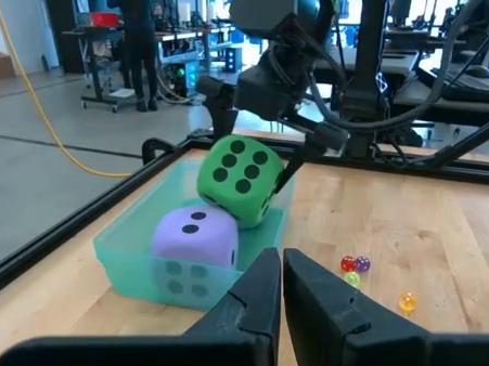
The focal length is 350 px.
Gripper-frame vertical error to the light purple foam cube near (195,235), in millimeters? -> Move the gripper 101 mm down.
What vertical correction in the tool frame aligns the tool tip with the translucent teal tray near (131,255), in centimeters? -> The gripper should go 11 cm down.
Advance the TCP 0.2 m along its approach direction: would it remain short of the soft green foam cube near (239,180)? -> yes
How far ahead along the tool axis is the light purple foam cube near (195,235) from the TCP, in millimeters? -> 225 mm forward.
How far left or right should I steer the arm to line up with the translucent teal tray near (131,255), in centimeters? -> My estimate is 12 cm to the left.
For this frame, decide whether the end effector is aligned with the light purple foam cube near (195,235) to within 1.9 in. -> no
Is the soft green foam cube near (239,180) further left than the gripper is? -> yes
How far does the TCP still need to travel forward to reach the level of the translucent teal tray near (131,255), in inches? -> 8 in or so.
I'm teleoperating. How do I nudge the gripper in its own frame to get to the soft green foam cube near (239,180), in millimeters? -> It's 20 mm to the left, 65 mm down and 298 mm forward in the gripper's frame.
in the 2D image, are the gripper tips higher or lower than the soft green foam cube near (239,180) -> In the 2D image, the gripper tips appear lower than the soft green foam cube near (239,180).
